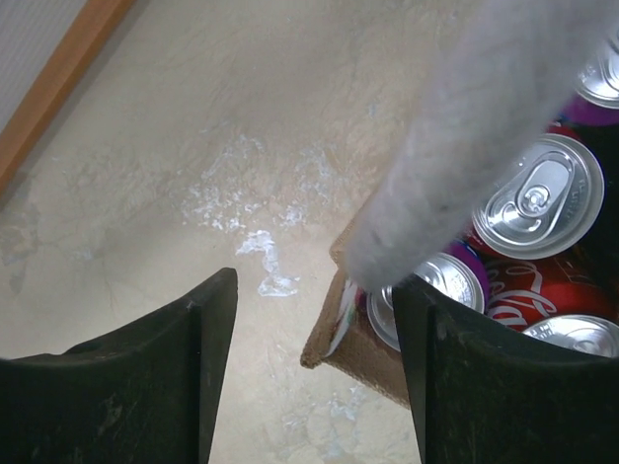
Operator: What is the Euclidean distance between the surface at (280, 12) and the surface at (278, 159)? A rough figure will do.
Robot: Close to 10 cm.
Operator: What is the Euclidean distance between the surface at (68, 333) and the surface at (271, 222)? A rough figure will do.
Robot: Close to 23 cm.
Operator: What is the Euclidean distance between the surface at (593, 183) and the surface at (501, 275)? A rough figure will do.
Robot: Close to 6 cm.
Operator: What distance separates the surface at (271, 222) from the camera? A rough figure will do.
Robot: Looks like 30 cm.
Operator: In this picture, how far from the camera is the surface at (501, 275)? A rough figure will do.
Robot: Depth: 19 cm.
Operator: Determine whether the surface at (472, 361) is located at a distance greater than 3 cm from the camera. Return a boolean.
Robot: true
